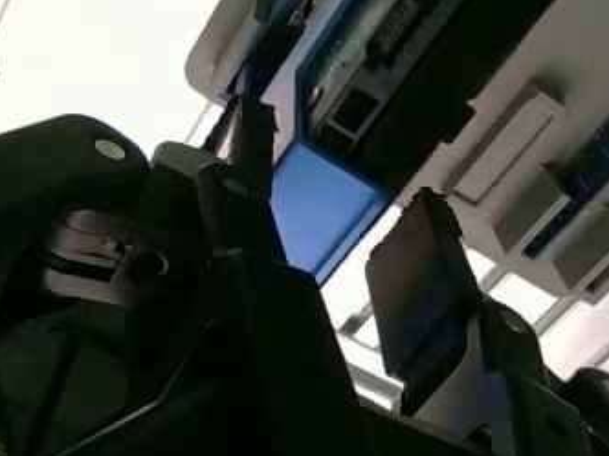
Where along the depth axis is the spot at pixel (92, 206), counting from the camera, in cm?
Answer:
~10 cm.
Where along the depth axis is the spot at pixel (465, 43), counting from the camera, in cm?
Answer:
~13 cm.
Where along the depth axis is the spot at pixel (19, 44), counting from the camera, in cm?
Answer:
~28 cm.
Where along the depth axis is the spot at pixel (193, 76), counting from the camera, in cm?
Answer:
~29 cm.
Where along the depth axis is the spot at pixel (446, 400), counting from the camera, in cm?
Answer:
~11 cm.
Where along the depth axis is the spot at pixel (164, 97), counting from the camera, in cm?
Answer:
~30 cm.
